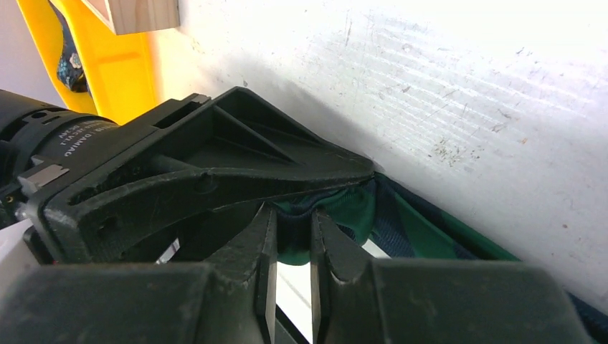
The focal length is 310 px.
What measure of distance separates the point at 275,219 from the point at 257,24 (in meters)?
0.119

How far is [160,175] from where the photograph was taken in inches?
3.99

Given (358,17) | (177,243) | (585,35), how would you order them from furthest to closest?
1. (177,243)
2. (358,17)
3. (585,35)

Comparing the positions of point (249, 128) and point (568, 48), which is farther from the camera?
point (249, 128)

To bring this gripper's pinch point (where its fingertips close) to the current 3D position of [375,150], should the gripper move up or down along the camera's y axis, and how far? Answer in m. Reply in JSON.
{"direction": "up", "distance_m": 0.028}

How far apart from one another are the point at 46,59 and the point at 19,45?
0.062 m

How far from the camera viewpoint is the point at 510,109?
10.1 centimetres

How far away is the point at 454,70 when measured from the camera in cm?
10.9

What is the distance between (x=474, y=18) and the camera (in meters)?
0.099

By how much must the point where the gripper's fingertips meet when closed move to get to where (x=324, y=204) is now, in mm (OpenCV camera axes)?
(14, -2, 2)

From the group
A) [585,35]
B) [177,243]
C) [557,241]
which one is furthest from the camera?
[177,243]

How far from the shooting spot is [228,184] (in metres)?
0.118

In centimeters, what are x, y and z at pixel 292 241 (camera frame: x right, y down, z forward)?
(-0.5, 3.3, 14.9)

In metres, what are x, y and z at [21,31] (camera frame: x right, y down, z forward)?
(-0.502, -0.250, 0.551)

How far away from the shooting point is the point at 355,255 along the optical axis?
0.275ft

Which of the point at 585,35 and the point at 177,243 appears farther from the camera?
the point at 177,243

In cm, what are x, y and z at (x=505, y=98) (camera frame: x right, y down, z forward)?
(6.7, -2.4, 10.1)

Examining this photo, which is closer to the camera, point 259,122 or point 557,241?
point 557,241

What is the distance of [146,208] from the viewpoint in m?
0.100

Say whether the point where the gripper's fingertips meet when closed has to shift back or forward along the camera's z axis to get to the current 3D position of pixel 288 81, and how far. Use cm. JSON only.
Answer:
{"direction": "forward", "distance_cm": 2.7}

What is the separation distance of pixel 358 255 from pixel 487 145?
0.216 feet

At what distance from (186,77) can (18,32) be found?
51.4 cm

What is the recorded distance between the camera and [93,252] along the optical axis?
90 mm

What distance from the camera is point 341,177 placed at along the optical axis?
0.138m

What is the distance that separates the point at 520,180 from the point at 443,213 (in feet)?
0.112

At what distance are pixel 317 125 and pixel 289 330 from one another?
9.88 inches

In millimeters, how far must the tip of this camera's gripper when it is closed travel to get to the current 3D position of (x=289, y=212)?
6
